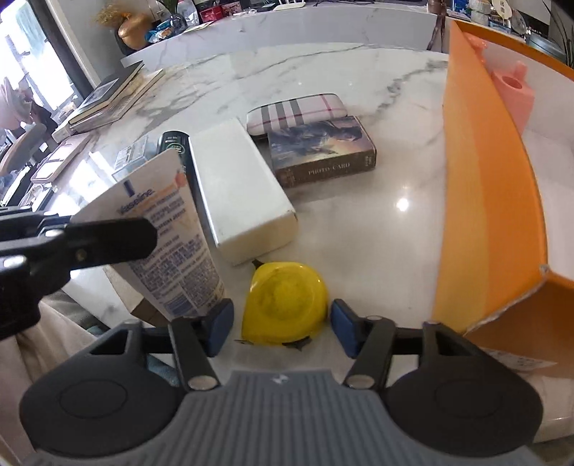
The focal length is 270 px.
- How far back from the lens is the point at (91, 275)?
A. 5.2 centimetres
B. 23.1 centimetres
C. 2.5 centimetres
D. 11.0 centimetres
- B. 23.1 centimetres
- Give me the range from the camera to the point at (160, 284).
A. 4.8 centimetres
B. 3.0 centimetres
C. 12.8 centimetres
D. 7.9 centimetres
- C. 12.8 centimetres
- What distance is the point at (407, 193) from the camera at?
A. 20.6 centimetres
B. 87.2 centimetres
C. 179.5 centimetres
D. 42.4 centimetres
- A. 20.6 centimetres
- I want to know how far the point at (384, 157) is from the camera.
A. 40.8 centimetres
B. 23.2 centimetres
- B. 23.2 centimetres
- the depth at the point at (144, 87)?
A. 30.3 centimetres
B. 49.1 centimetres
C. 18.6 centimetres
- B. 49.1 centimetres
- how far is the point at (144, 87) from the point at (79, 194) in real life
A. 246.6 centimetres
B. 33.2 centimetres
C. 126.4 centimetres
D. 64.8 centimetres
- B. 33.2 centimetres
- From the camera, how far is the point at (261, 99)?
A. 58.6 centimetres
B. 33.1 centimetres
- B. 33.1 centimetres
